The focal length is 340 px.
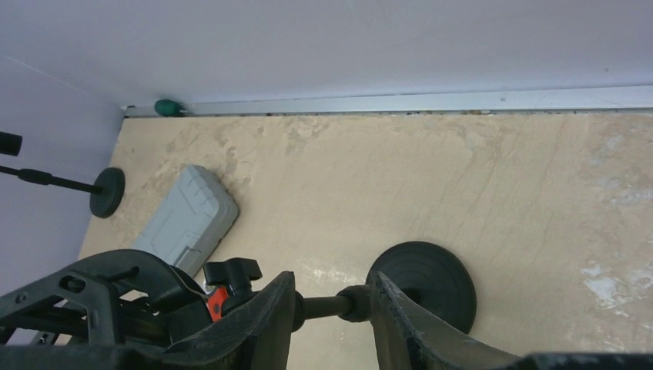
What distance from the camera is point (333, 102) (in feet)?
1.392

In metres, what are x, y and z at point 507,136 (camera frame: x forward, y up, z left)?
(0.316, 0.050, -0.166)

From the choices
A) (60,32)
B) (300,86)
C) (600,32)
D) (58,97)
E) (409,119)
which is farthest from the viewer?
(58,97)

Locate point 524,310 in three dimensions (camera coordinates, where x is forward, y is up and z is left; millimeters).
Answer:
(290, -105, -168)

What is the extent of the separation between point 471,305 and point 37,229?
87.0cm

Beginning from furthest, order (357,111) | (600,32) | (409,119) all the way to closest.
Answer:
(357,111)
(409,119)
(600,32)

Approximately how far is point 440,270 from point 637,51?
244 mm

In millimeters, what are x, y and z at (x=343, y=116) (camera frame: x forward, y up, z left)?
(411, 90, -14)

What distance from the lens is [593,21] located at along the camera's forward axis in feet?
0.861

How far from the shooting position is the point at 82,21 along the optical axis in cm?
46.0

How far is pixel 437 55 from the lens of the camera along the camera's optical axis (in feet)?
1.122

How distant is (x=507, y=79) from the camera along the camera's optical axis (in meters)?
0.323

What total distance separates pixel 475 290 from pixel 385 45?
260mm

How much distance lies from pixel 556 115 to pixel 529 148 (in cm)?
3.6

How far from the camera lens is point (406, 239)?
1.150 ft

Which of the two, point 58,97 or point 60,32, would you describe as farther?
point 58,97

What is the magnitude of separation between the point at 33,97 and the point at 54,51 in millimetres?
167

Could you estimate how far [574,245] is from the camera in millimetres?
278

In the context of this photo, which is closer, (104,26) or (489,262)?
(489,262)

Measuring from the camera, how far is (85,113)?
29.47 inches

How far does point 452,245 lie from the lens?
327 mm

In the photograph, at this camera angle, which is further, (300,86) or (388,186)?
(300,86)

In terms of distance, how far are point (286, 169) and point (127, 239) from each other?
1.247ft
